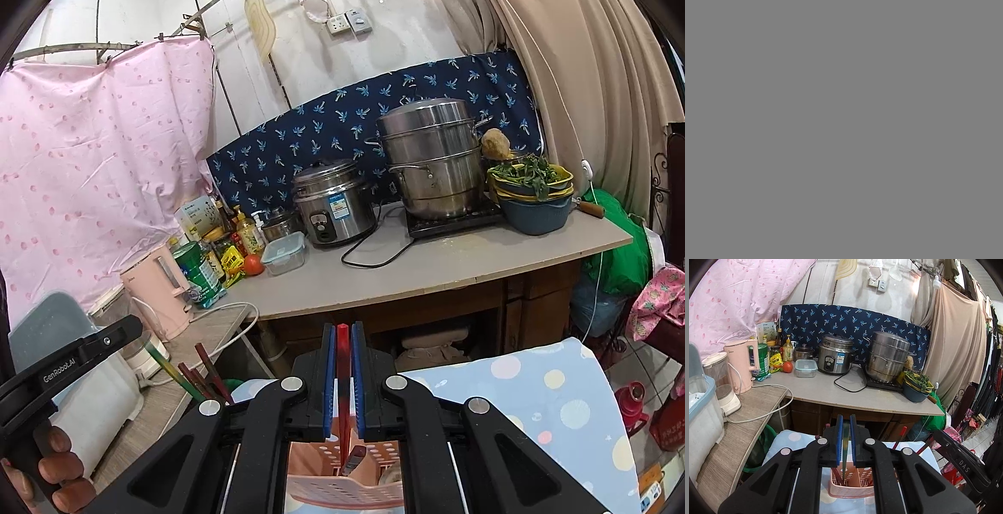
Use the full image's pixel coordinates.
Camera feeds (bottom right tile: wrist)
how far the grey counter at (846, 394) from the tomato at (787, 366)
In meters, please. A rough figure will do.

0.44 m

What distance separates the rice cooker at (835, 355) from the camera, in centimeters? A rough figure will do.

77 cm

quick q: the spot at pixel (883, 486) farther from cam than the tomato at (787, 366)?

no

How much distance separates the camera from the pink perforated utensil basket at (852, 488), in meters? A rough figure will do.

0.17 m

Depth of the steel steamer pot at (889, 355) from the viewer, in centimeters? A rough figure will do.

69 cm

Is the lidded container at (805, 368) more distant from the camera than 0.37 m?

yes

